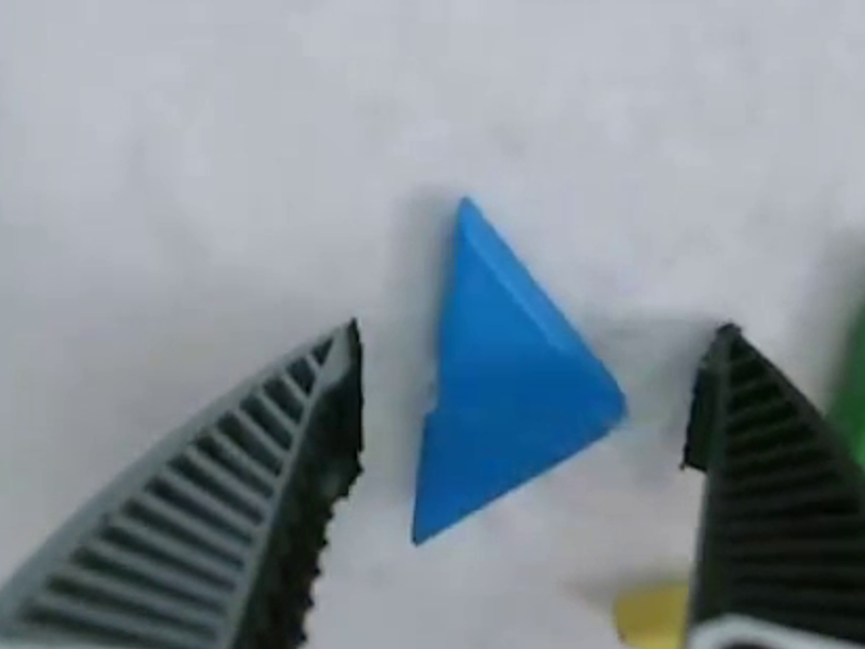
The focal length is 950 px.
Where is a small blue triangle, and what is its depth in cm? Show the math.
Position in the image: (530, 395)
Opposite edges: (439, 371), (622, 398)
Apparent size = sqrt((622 - 439)**2 + (398 - 371)**2) = 185 px
Physical size ~ 2.2 cm
Distance = focal length * physical size / apparent size = 950 * 2.2 / 185 = 11.3 cm
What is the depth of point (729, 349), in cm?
11.2
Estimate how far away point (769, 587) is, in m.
0.081
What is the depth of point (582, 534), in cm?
13.2
